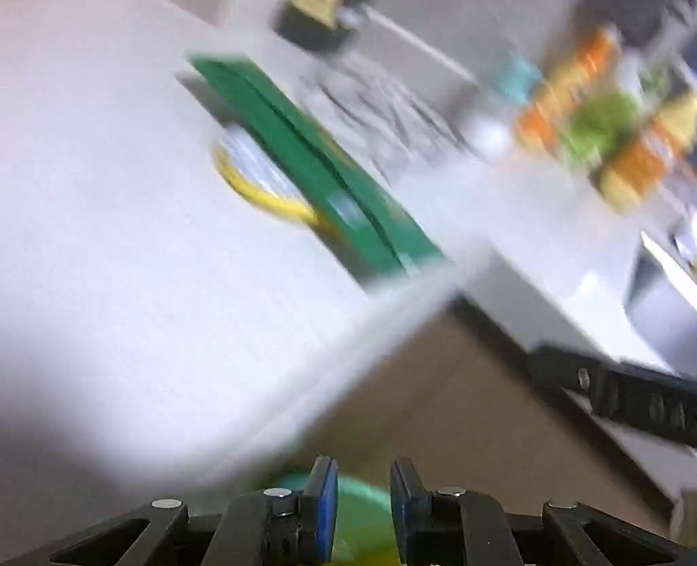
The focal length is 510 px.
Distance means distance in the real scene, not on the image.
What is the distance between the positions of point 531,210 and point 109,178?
406 mm

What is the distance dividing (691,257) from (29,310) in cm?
91.3

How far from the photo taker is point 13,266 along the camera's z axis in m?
0.204

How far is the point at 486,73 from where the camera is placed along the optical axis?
570 mm

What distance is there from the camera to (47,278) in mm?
209

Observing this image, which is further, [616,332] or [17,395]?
[616,332]

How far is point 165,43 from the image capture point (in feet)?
1.414

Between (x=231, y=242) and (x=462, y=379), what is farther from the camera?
(x=462, y=379)

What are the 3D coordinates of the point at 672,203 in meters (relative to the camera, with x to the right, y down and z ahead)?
(0.570, -0.158, 0.766)

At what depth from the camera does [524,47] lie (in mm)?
534

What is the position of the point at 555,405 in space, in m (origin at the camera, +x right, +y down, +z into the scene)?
(0.187, 0.107, 0.423)

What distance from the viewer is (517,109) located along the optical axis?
1.687 feet

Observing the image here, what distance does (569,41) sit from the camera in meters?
0.569

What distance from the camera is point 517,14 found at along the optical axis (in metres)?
0.521

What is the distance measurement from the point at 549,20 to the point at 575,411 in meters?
0.435

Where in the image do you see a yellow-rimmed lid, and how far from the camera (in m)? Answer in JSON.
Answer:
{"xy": [257, 172], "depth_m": 0.311}

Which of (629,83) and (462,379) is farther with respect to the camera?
(629,83)

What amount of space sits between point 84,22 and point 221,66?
0.194 meters
